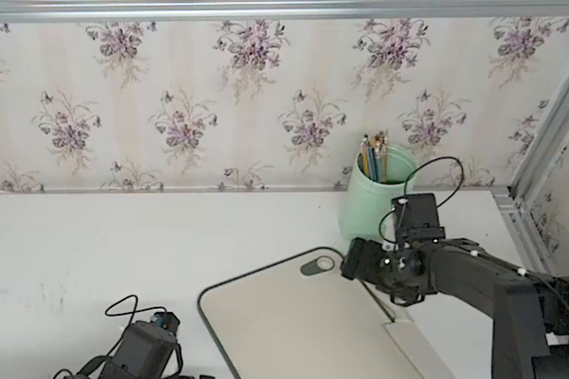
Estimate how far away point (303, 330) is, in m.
1.015
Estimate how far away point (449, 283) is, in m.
0.755
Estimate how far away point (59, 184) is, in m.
1.251
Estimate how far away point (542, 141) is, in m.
1.179
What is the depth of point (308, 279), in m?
1.102
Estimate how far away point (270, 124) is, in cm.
116.7
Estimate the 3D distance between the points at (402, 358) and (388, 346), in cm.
2.8
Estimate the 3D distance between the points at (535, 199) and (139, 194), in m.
0.771
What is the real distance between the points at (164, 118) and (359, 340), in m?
0.516
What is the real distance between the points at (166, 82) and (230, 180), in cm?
24.4
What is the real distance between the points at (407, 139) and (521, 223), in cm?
27.8
